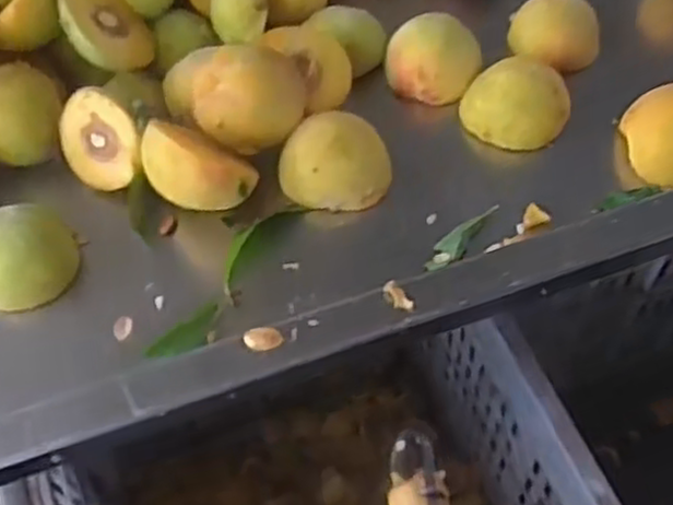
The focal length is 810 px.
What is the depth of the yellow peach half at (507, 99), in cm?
51.4
